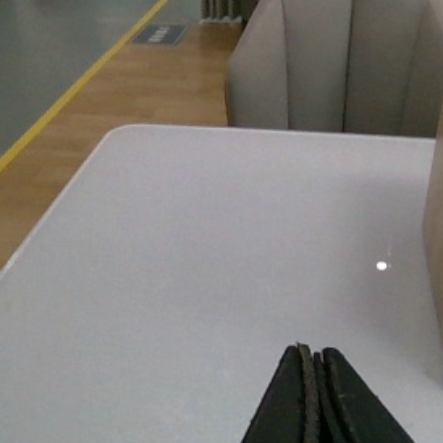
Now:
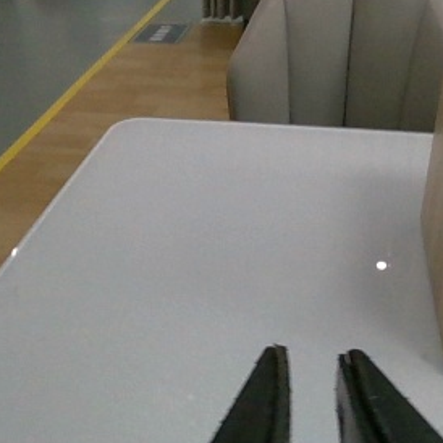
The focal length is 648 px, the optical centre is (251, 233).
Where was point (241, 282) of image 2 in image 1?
[240, 294]
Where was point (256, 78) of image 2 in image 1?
[254, 82]
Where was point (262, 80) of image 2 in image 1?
[261, 84]
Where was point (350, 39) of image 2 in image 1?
[349, 42]
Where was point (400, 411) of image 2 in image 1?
on the gripper
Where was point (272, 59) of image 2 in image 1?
[270, 62]
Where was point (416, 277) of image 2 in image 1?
[418, 288]
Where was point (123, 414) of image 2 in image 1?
[118, 434]
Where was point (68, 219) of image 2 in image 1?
[63, 229]
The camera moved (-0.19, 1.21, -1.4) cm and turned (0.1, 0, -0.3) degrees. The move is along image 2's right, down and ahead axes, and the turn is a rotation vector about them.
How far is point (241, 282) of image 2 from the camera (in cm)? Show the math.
Same point in image 1: (240, 294)
Lens distortion: small
With the camera's turn undone = (240, 294) rotated by (-0.1, 0, 0.3) degrees = (240, 295)
Disparity in y = 295 − 282 = 13 px
Pixels from centre = 295 − 233 = 62 px
Depth = (focal length × move down − pixels from centre × move ahead) ÷ disparity = (648 × 1.21 − 62 × (-1.4)) ÷ 13 = (784.08 − (-86.8)) ÷ 13 = 870.88 ÷ 13 = 67.0 cm
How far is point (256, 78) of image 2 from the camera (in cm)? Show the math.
Same point in image 1: (254, 82)
Lens distortion: small
With the camera's turn undone = (254, 82) rotated by (-0.1, 0, 0.3) degrees = (255, 83)
Disparity in y = 83 − 78 = 5 px, too small to triangulate
Estimated depth ≈ 111.0 cm
